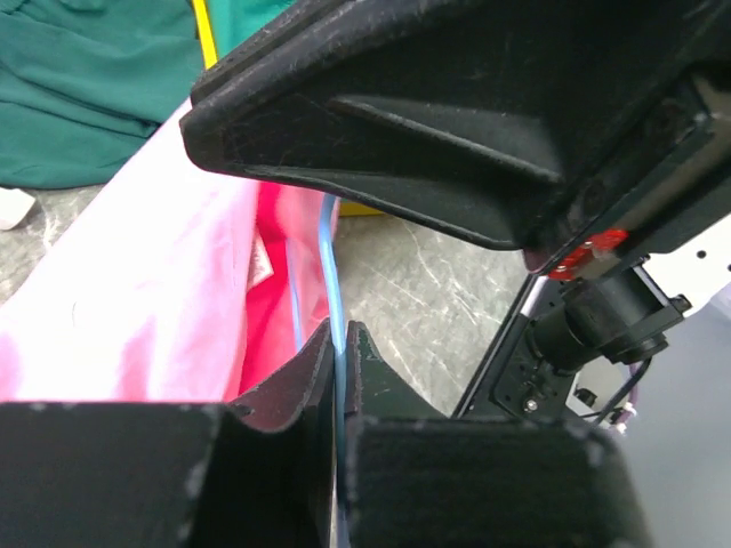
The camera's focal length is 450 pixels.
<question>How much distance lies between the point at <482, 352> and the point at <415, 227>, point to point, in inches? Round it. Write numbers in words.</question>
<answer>six inches</answer>
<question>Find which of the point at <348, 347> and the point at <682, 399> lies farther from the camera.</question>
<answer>the point at <682, 399></answer>
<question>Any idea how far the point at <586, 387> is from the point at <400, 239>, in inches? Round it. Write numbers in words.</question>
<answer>ten inches</answer>
